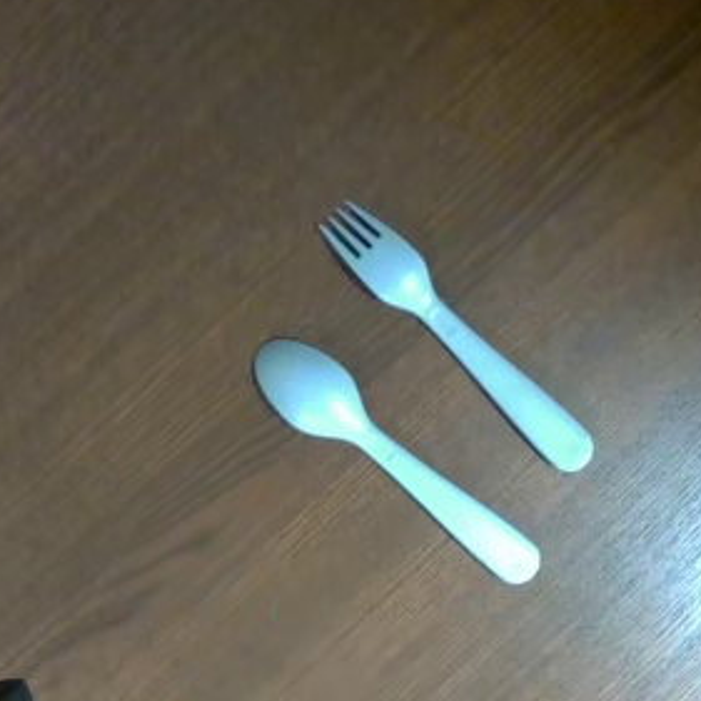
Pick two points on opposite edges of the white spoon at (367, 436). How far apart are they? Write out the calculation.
Real size: about 16.0 cm
Edge pixels: (260, 350), (534, 570)
Size in the image = sqrt((534 - 260)^2 + (570 - 350)^2) = 351 px
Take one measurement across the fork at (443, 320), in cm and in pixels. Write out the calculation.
Real size: about 15.8 cm
Edge pixels: (336, 213), (584, 462)
Size in the image = sqrt((584 - 336)^2 + (462 - 213)^2) = 351 px
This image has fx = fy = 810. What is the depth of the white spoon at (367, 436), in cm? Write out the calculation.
Distance = focal length * real size / size in the image = 810 * 16.0 / 351 = 36.9 cm
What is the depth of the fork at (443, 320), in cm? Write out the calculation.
Distance = focal length * real size / size in the image = 810 * 15.8 / 351 = 36.5 cm
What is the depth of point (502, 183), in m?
0.363
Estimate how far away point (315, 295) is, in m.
0.358
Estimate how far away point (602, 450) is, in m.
0.380
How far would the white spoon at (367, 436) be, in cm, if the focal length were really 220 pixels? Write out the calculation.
Distance = focal length * real size / size in the image = 220 * 16.0 / 351 = 10.0 cm
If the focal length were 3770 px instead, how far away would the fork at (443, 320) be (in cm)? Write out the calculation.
Distance = focal length * real size / size in the image = 3770 * 15.8 / 351 = 169.7 cm
